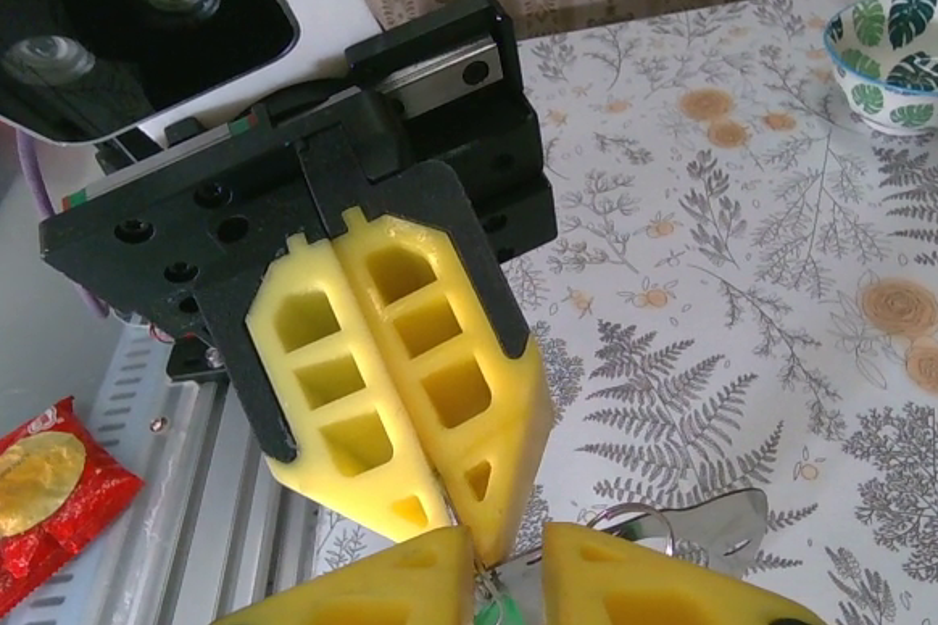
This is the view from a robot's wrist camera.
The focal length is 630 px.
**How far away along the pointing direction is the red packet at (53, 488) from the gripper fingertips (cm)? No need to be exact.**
about 19 centimetres

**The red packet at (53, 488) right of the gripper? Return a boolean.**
false

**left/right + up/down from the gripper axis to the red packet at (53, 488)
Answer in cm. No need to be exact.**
23 centimetres to the left, then 15 centimetres down

